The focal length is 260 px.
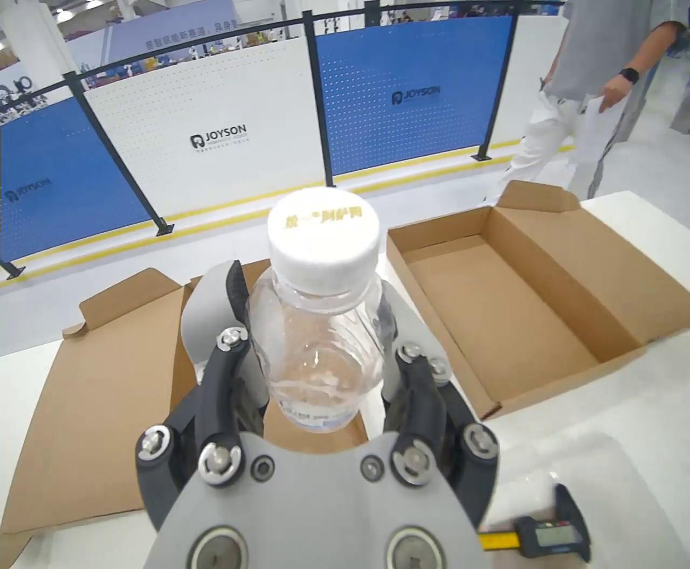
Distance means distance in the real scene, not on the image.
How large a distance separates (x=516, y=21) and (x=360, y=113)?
1358 mm

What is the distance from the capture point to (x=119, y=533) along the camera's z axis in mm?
275

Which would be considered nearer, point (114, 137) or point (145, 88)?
point (145, 88)

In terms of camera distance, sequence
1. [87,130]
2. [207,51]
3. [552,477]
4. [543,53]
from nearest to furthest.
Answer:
1. [552,477]
2. [207,51]
3. [87,130]
4. [543,53]

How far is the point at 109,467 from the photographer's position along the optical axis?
0.279 metres

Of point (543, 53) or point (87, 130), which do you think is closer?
point (87, 130)

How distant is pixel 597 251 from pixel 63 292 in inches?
110.89

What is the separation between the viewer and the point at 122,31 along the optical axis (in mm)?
1720

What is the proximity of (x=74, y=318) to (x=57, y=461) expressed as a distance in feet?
6.144

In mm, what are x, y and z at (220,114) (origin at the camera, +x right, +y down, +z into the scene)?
(-743, -1209, 1748)

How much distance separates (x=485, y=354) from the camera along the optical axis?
36.6cm

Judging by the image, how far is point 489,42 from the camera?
178.3 centimetres

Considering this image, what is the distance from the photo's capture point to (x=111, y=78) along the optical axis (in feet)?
4.870

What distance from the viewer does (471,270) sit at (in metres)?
0.466

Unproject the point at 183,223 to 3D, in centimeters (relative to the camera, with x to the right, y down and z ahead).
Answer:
(-127.2, -57.2, 226.0)

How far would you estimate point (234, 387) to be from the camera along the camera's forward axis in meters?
0.082

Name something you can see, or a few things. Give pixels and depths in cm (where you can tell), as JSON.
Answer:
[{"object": "clear plastic bottle", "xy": [315, 345]}, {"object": "digital caliper", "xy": [539, 536], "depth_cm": 22.3}]

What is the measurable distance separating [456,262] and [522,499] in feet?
1.177
